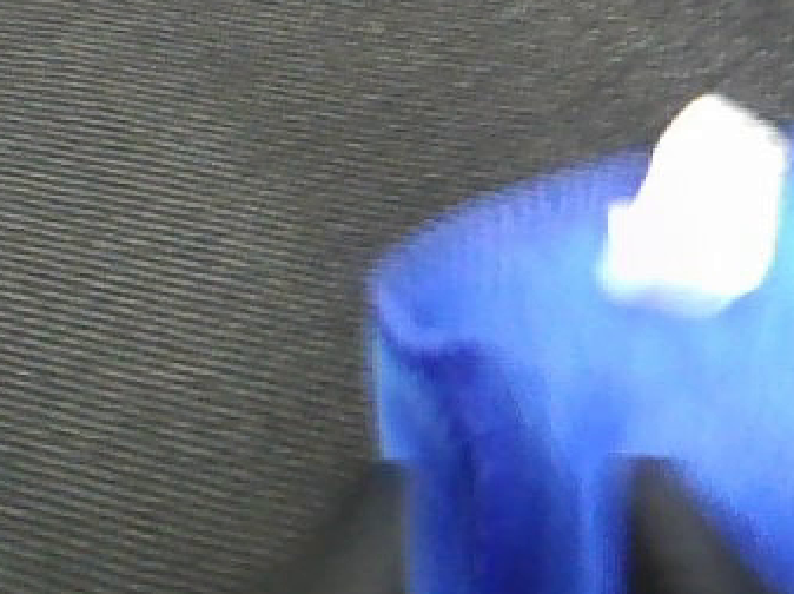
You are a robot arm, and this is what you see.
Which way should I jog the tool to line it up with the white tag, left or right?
right
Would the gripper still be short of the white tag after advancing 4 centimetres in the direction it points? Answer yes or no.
yes
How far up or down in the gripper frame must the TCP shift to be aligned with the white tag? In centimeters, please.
up 1.6
